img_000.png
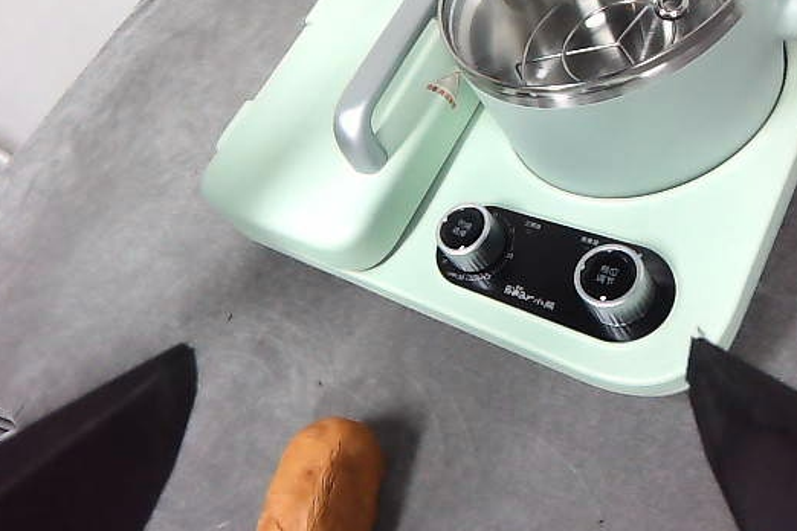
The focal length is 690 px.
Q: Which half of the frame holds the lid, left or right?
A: right
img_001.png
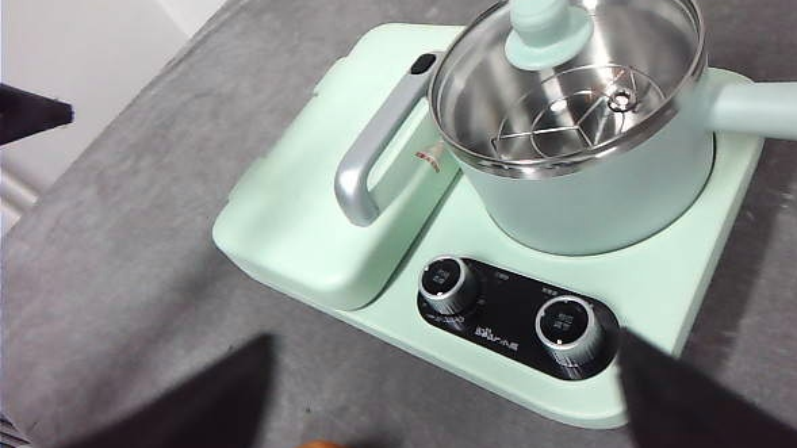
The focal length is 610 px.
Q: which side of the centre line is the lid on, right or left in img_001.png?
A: right
